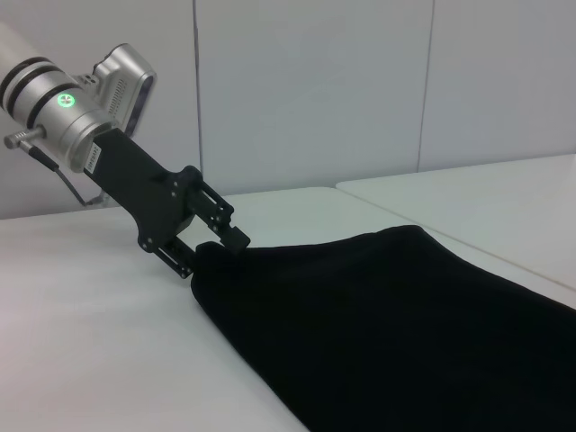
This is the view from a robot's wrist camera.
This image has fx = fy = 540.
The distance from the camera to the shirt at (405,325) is 41.3cm.
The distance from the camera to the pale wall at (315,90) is 81.5cm.
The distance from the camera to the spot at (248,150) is 79.7cm.
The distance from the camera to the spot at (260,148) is 80.5cm.
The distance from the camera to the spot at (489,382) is 34.4cm.
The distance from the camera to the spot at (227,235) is 46.6cm.
